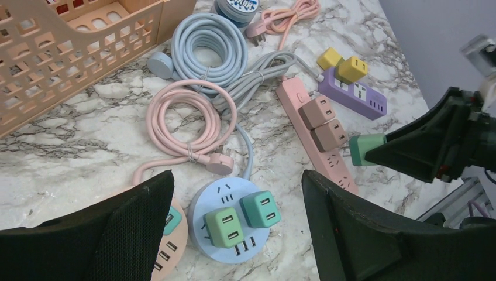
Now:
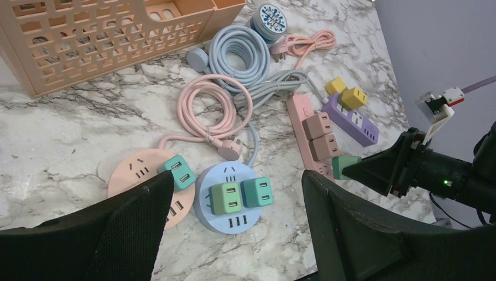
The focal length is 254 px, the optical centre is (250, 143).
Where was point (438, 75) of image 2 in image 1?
[443, 20]
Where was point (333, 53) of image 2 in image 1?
[319, 21]
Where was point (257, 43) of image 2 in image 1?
[227, 30]
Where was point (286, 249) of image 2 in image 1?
[306, 258]
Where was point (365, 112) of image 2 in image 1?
[367, 80]
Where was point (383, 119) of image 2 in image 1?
[388, 84]
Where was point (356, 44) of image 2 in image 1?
[343, 4]
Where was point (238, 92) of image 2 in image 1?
[217, 93]
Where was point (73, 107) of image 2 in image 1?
[19, 158]
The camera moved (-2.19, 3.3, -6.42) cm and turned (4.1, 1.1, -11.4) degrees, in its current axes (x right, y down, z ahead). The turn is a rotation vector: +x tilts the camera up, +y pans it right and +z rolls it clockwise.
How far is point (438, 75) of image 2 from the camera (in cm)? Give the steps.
Same point in image 1: (443, 20)
Lens distortion: small
Without the rotation = (443, 20) rotated by (-4.1, -1.1, 11.4) degrees = (448, 81)
Shift in x = 448 - 438 = 10 px
Pixels from centre = 448 - 250 = 198 px
Depth = (focal length * move right - pixels from centre * move ahead) / shift = (254 * (-2.19) - 198 * (-6.42)) / 10 = (-556.26 - (-1271.16)) / 10 = 714.9 / 10 = 71.5 cm
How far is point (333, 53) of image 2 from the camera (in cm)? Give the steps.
Same point in image 1: (319, 21)
Lens distortion: small
Without the rotation = (319, 21) rotated by (-4.1, -1.1, 11.4) degrees = (332, 58)
Shift in y = 58 - 53 = 5 px, too small to triangulate
Estimated depth ~ 64.5 cm
